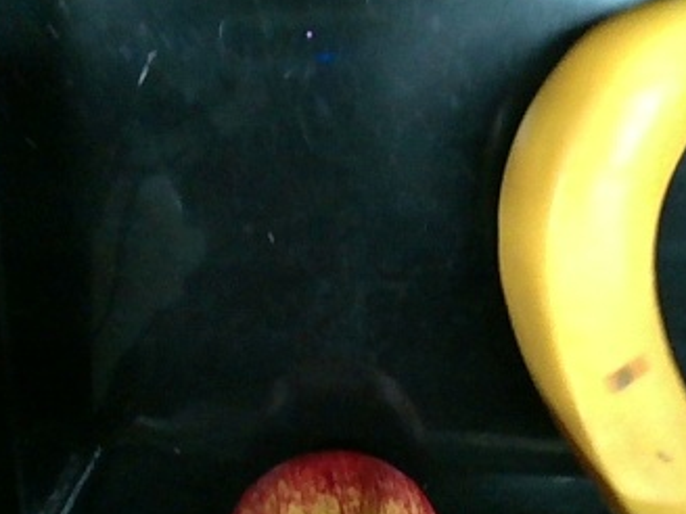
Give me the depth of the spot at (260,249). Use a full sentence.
The spot at (260,249) appears at a camera distance of 0.244 meters.
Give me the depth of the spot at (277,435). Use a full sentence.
The spot at (277,435) appears at a camera distance of 0.262 meters.
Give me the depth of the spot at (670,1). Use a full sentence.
The spot at (670,1) appears at a camera distance of 0.198 meters.
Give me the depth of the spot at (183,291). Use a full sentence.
The spot at (183,291) appears at a camera distance of 0.248 meters.
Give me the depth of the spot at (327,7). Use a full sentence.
The spot at (327,7) appears at a camera distance of 0.224 meters.
